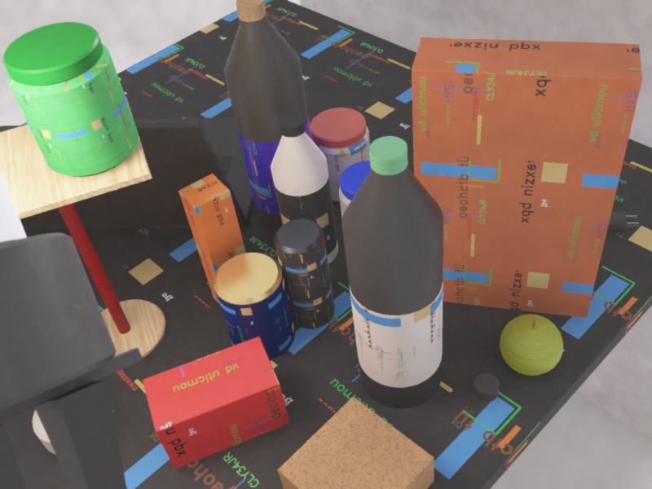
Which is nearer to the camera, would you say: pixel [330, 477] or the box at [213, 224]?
The closer one is pixel [330, 477].
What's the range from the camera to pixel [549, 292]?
Looks like 80.8 centimetres.
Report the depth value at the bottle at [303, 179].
The depth is 82.0 centimetres.
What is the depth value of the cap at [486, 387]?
It's about 75.7 centimetres away.
